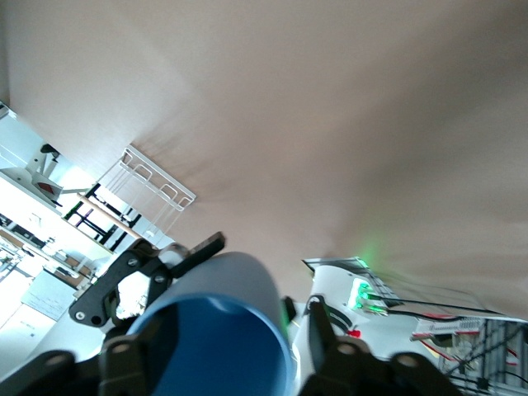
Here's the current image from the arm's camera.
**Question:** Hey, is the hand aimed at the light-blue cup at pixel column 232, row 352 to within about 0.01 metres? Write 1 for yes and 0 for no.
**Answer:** 0

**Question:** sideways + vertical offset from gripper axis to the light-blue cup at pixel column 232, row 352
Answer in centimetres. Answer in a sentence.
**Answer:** The sideways and vertical offset from the gripper's axis to the light-blue cup at pixel column 232, row 352 is 0.9 centimetres to the left and 3.3 centimetres down.

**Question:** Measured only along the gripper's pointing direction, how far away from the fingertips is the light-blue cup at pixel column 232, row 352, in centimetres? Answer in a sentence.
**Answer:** The approach-axis offset between the TCP and the light-blue cup at pixel column 232, row 352 is 1.9 centimetres.

